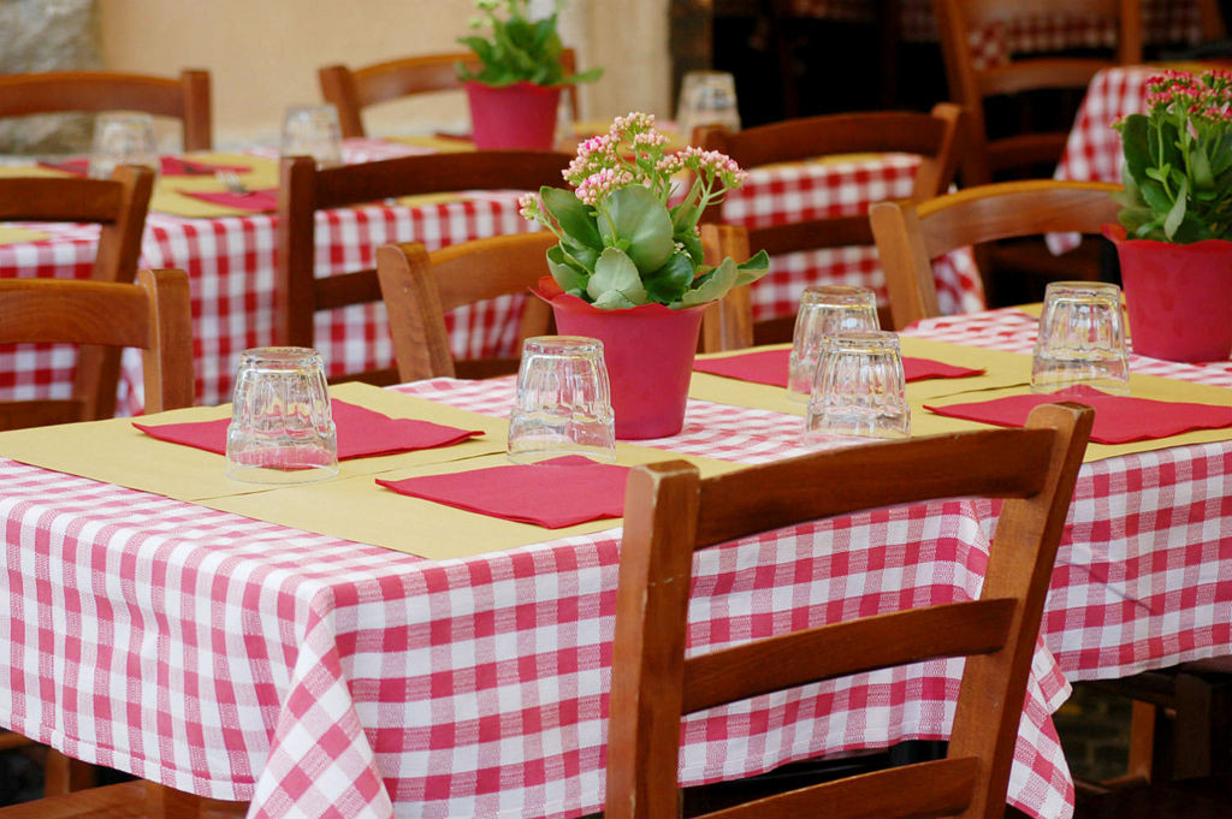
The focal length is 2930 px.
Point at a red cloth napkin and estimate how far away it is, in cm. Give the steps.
Location: (348, 423)
Endpoints: (134, 423), (480, 433)
Size in pixels = √((480 - 134)² + (433 - 423)²) = 346 px
Real size ≈ 25.3 cm
Depth = focal length × real size / size in pixels = 2930 × 25.3 / 346 = 214.2 cm
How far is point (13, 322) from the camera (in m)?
2.33
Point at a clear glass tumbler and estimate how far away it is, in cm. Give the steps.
Location: (280, 417)
Endpoints: (278, 348), (284, 482)
Size in pixels = √((284 - 278)² + (482 - 348)²) = 134 px
Real size ≈ 9.2 cm
Depth = focal length × real size / size in pixels = 2930 × 9.2 / 134 = 201.2 cm
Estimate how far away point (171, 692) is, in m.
1.82
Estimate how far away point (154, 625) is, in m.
1.83
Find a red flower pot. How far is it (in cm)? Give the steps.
Location: (639, 360)
Endpoints: (558, 289), (682, 425)
Size in pixels = √((682 - 558)² + (425 - 289)²) = 184 px
Real size ≈ 13.6 cm
Depth = focal length × real size / size in pixels = 2930 × 13.6 / 184 = 216.6 cm
